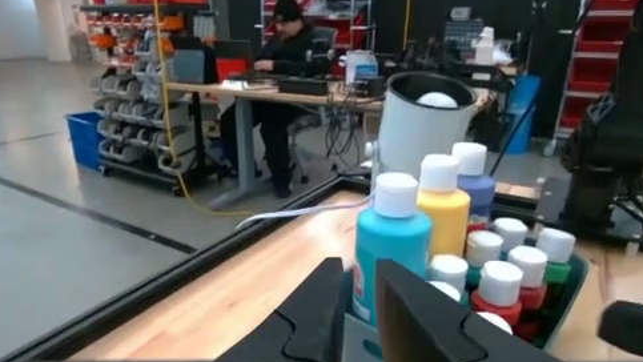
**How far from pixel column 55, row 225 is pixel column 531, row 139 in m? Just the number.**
3.95

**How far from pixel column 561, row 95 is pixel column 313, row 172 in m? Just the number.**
2.41

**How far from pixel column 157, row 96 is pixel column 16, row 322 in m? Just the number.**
1.57

